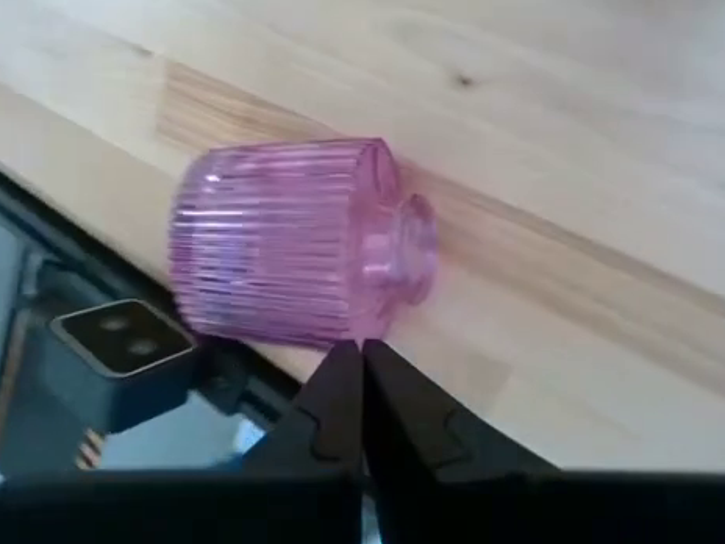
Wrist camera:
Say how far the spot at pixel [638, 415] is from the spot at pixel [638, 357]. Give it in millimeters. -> 17 mm.
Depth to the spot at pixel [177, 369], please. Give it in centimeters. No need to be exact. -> 19 cm.
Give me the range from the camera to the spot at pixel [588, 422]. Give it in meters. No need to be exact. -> 0.16 m.
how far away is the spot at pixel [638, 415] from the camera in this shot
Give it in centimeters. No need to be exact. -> 15 cm.
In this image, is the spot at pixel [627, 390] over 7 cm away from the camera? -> Yes.
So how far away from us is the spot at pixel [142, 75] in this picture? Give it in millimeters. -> 216 mm.
